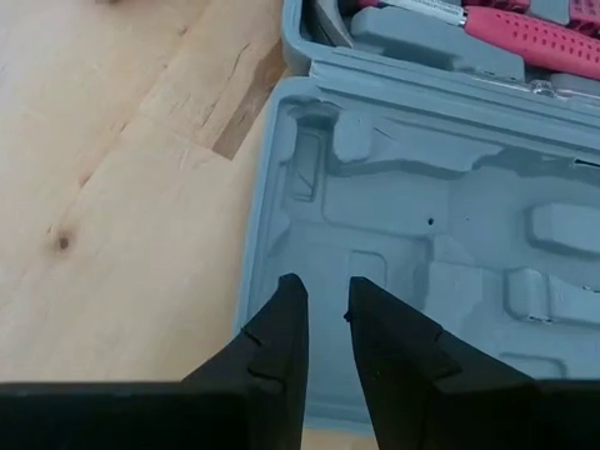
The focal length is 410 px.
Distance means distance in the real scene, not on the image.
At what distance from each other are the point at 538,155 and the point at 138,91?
0.570 ft

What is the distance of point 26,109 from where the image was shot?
0.489ft

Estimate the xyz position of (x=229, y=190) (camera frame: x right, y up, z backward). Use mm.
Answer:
(-27, 13, -156)

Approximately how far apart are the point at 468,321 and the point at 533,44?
0.428ft

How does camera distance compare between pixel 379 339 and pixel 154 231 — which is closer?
pixel 379 339

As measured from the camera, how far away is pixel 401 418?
71 millimetres

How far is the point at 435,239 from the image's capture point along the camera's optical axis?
168mm

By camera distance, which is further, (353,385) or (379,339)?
(353,385)

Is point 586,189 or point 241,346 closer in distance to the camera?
point 241,346

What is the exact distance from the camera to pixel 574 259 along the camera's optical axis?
0.184 metres

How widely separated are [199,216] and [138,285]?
0.033m

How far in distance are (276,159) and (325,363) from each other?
7.8cm

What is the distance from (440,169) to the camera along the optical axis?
17.2cm

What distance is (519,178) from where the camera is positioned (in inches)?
7.32

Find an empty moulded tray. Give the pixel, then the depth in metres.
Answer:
[493, 213], 0.179 metres

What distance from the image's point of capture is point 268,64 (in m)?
0.173

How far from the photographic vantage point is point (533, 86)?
188 millimetres

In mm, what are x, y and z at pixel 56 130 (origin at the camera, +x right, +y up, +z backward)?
(-91, 35, -149)
